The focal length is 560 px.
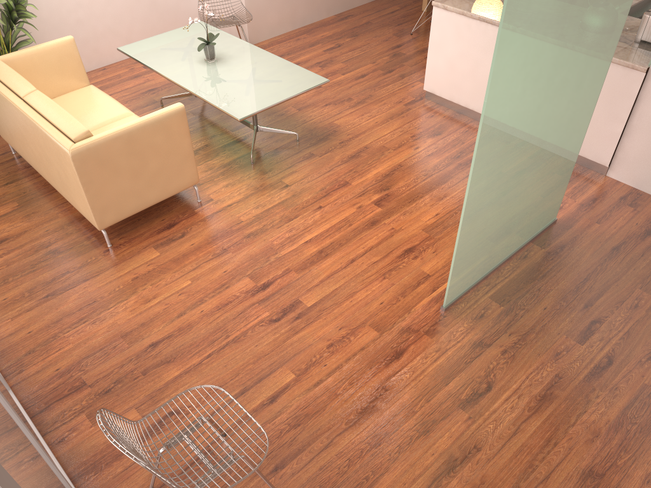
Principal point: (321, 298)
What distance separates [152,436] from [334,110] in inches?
145

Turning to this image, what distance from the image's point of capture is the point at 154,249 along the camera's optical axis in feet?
13.3

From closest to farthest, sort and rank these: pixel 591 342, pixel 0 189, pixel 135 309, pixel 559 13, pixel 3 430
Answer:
1. pixel 3 430
2. pixel 559 13
3. pixel 591 342
4. pixel 135 309
5. pixel 0 189

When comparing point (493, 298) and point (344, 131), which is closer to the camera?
point (493, 298)

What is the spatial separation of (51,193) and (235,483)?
3.33m

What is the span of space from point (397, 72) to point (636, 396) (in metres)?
4.22

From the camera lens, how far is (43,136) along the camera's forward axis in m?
3.75

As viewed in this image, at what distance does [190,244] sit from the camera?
4.07 meters

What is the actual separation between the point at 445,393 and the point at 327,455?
2.50 ft

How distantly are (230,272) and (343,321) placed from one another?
898 mm

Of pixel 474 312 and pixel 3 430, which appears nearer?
pixel 3 430

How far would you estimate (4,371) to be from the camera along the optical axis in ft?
10.8

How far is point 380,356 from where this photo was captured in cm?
333

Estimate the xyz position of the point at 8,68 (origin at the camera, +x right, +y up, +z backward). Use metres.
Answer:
(-2.37, 1.75, -4.26)

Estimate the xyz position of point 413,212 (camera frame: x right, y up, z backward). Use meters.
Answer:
(0.70, 0.66, -4.29)

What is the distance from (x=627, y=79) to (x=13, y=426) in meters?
4.42

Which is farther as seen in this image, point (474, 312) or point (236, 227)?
point (236, 227)

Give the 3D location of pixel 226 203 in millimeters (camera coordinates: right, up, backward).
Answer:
(-749, 746, -4410)

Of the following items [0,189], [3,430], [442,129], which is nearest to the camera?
[3,430]

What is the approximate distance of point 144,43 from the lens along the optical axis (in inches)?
206

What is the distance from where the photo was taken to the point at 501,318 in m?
3.52

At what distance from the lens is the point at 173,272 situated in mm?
3872

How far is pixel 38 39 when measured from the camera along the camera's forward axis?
563cm
